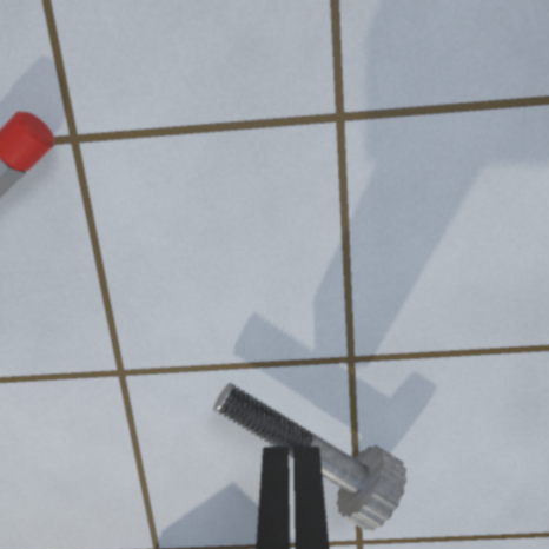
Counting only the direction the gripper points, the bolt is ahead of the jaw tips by 0.8 centimeters.
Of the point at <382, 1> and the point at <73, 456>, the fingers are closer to the point at <73, 456>.
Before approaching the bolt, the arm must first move 1.7 centimeters to the right and 0.6 centimeters down.
